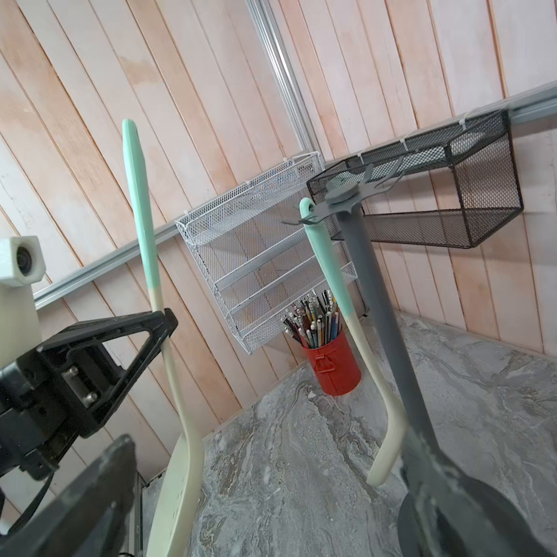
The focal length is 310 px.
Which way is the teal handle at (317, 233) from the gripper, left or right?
right

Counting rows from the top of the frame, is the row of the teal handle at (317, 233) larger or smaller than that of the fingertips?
smaller

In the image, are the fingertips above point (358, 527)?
yes

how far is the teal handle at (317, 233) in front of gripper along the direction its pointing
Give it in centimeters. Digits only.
18.2

